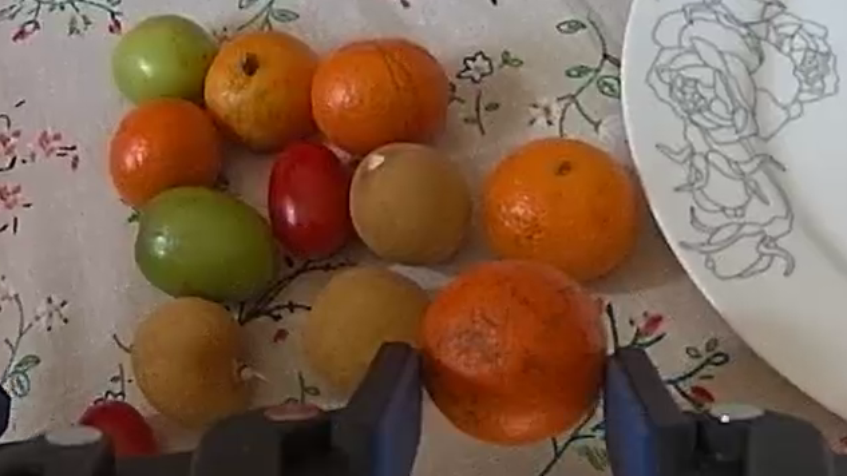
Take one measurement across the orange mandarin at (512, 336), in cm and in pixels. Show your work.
True size ≈ 2.7 cm
Edges: (512, 261), (512, 445)
Size in the image = 445 - 261 = 184 px
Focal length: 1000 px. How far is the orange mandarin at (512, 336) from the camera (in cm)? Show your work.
Distance = focal length * true size / size in the image = 1000 * 2.7 / 184 = 14.7 cm
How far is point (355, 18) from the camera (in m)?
0.284
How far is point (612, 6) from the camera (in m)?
0.273
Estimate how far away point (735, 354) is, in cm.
21.2
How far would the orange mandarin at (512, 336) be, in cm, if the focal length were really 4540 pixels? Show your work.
Distance = focal length * true size / size in the image = 4540 * 2.7 / 184 = 66.6 cm
